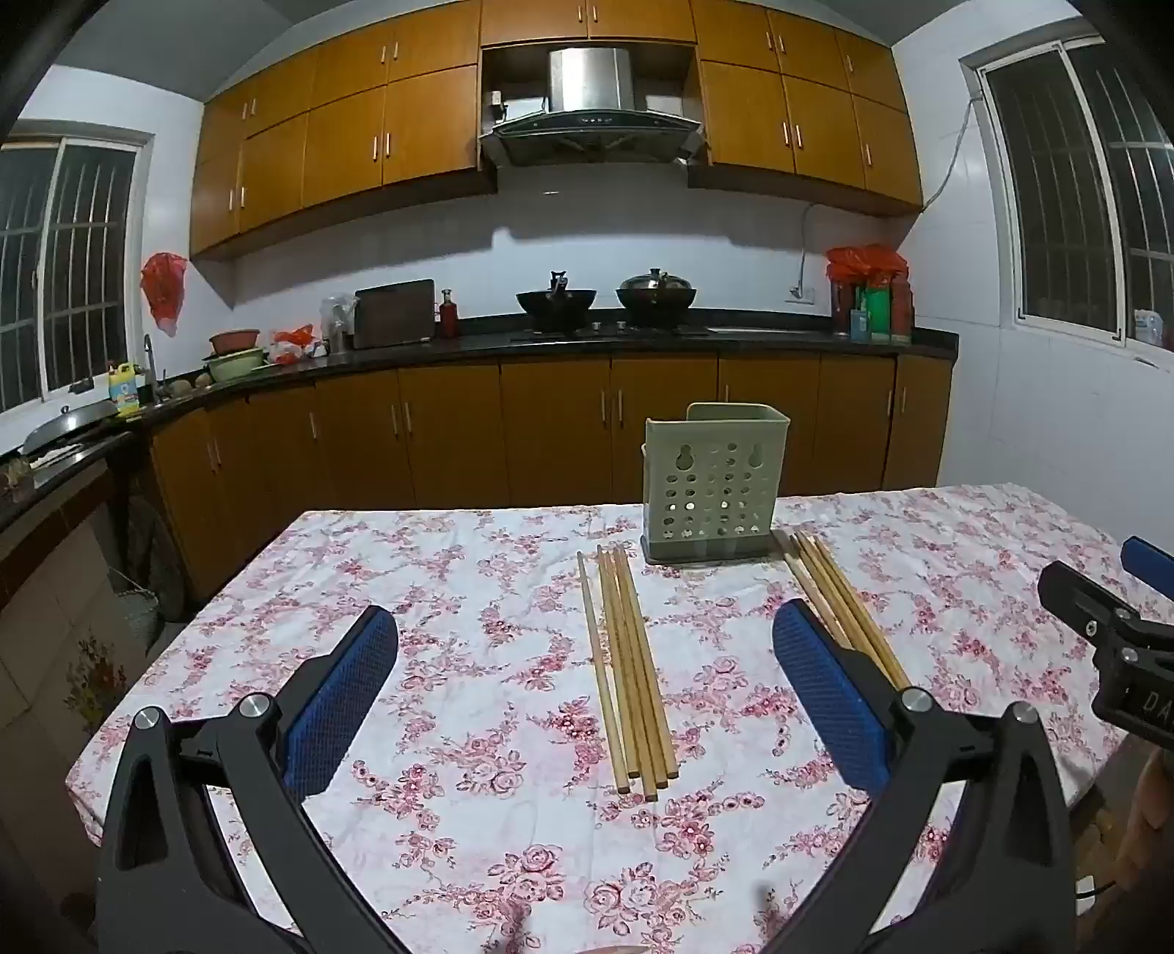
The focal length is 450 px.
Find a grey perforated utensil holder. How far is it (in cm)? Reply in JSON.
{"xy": [711, 465], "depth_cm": 40.0}
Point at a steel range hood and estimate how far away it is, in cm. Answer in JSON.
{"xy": [593, 120], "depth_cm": 131.6}
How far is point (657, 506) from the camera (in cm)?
41.7
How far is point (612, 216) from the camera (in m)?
1.844
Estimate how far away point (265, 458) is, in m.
1.615
